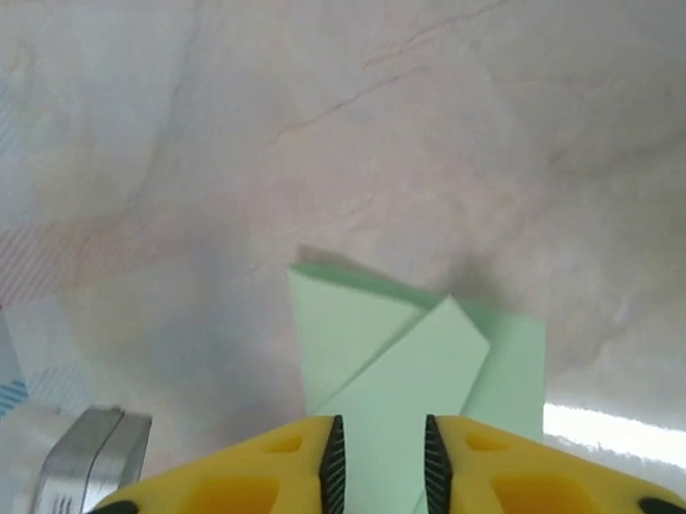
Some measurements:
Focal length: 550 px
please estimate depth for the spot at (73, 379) 46.5 centimetres.
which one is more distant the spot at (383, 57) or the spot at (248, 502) The spot at (383, 57).
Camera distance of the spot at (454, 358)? 15.1 centimetres.
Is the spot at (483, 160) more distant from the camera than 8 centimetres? Yes.
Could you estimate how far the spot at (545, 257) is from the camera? 12.3 centimetres.
